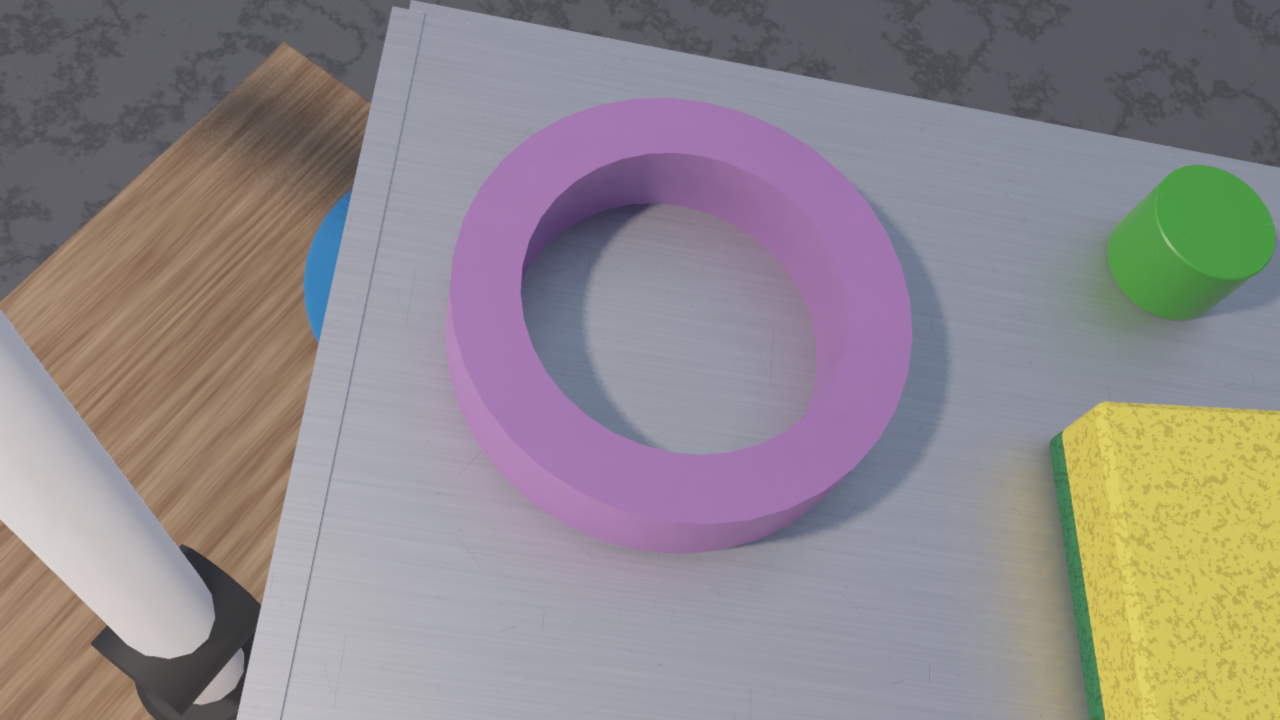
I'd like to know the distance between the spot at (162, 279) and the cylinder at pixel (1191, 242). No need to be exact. 64cm
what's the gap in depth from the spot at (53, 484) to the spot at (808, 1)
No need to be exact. 160cm
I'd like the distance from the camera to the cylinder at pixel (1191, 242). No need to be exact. 33cm
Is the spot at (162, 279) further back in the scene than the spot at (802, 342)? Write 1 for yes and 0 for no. 1
